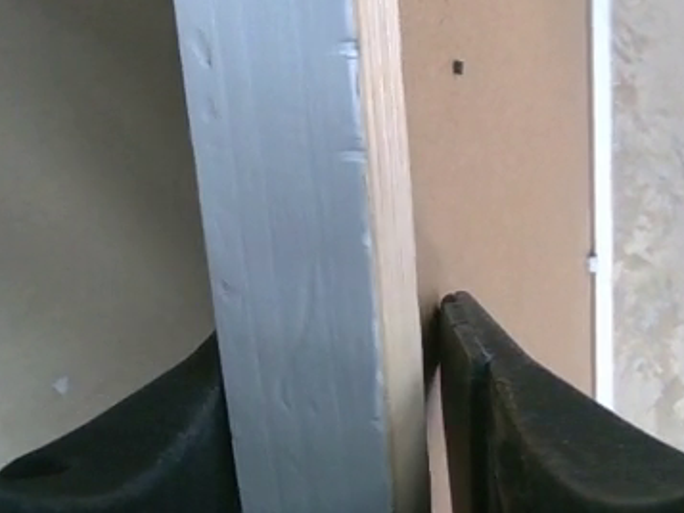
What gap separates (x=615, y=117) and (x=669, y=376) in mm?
168

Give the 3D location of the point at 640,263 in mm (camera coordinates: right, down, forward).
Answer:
(164, 4, 451)

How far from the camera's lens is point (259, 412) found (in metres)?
0.10

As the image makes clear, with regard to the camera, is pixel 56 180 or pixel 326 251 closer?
pixel 326 251

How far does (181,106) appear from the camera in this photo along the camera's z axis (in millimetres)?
286

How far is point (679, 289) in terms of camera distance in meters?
0.48

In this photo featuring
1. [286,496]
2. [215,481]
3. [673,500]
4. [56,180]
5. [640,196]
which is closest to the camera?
[673,500]

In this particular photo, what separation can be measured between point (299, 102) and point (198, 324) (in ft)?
0.74

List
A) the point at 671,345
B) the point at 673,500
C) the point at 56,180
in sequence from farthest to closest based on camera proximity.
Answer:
the point at 671,345 > the point at 56,180 > the point at 673,500

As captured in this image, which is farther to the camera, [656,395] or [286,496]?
[656,395]

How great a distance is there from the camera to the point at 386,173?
0.309 feet

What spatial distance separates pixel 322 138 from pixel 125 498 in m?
0.04

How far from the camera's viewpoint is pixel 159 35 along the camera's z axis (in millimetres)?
277

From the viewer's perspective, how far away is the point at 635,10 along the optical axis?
409mm

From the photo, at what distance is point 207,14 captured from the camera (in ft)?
0.29

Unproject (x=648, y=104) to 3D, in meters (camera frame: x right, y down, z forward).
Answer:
(0.161, -0.080, 0.428)

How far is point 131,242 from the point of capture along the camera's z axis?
11.24 inches

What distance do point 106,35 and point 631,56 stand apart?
26.9 centimetres

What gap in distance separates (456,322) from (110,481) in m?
0.07

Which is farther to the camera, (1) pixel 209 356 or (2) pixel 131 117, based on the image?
(2) pixel 131 117

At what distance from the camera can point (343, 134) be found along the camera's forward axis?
0.289ft

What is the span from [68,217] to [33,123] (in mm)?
32

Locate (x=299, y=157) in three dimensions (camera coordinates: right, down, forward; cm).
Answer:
(-0.4, -1.1, 9.0)
